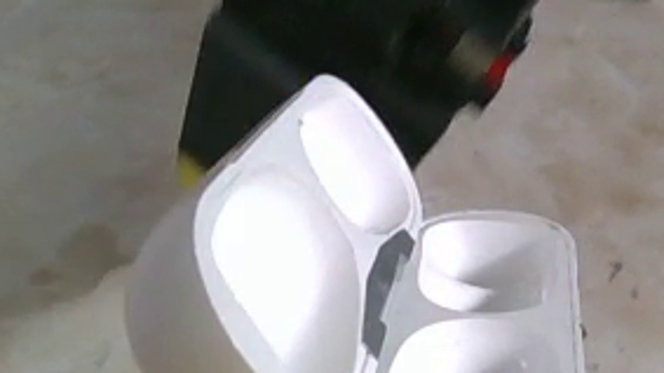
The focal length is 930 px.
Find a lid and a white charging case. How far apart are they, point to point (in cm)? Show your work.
Lid: at (263, 277), depth ≈ 7.3 cm
White charging case: at (299, 306), depth ≈ 7.6 cm
Gap in the image plane ≈ 0.4 cm
Depth gap = 7.6 − 7.3 = 0.3 cm
Distance = √(gap in the image plane² + depth gap²) = √(0.4² + 0.3²) = 0.5 cm
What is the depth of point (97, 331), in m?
0.353
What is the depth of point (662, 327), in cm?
44.8
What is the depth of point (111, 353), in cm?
35.0
